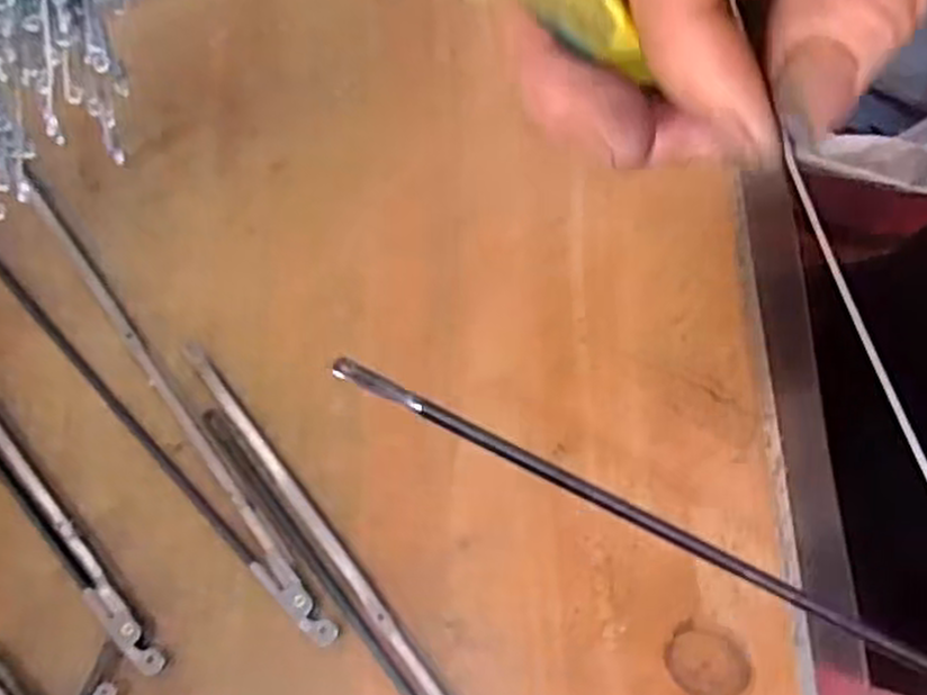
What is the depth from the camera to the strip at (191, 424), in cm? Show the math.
Opposite edges: (26, 165), (326, 644)
Real size across the view: about 14.8 cm
Apparent size = sqrt((326 - 26)^2 + (644 - 165)^2) = 565 px
Focal length: about 880 px
Distance from the camera = focal length * real size / apparent size = 880 * 14.8 / 565 = 23.1 cm
